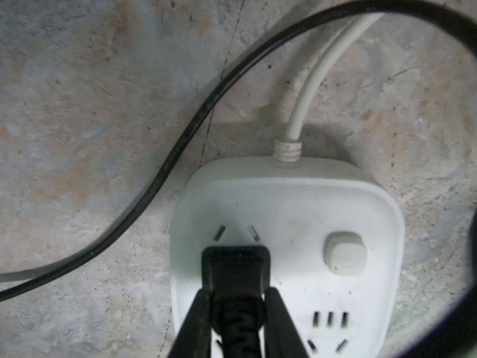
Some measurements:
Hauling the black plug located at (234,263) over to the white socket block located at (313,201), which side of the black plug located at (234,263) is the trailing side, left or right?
left
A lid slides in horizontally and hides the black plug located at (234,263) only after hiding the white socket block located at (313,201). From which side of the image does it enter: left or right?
right
